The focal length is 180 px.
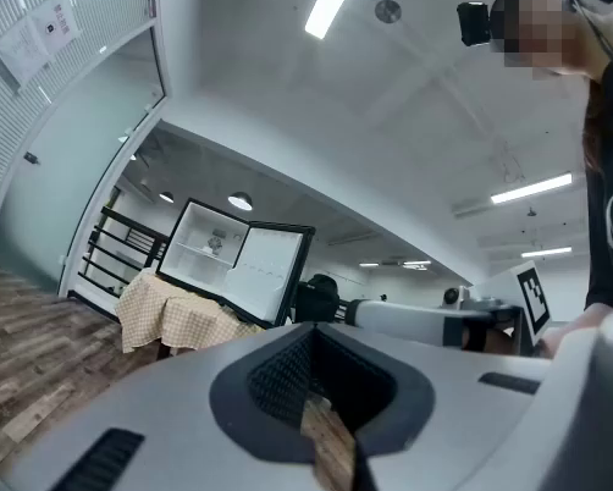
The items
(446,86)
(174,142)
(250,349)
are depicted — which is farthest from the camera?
(174,142)

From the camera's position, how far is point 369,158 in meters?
2.681

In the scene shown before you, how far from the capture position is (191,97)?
1713mm

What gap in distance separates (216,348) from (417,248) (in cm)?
353.5

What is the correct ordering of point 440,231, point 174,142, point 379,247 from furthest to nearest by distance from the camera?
point 379,247
point 440,231
point 174,142

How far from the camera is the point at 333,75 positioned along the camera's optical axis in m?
1.913

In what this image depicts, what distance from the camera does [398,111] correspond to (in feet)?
6.993

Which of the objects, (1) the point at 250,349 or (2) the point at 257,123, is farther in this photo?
(2) the point at 257,123

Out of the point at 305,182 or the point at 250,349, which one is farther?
the point at 305,182

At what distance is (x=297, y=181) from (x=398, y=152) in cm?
207.2

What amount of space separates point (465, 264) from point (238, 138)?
5.377 meters

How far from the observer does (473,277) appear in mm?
3852

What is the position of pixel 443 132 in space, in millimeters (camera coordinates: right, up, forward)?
(2078, 1687, 2105)

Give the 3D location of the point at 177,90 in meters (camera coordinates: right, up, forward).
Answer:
(-1.512, 1.772, 1.477)

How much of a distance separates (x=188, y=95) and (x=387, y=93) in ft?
8.684

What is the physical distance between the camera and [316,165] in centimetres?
230.6

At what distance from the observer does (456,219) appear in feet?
11.587

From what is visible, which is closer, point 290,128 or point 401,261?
point 290,128

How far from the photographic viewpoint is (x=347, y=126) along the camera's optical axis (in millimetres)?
2558

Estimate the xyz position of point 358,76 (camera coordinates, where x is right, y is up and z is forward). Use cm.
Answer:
(68.5, 223.6, 184.3)

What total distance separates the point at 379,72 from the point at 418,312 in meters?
2.892

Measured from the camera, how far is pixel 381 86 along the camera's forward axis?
1873 millimetres

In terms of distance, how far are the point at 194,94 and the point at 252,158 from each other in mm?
1244
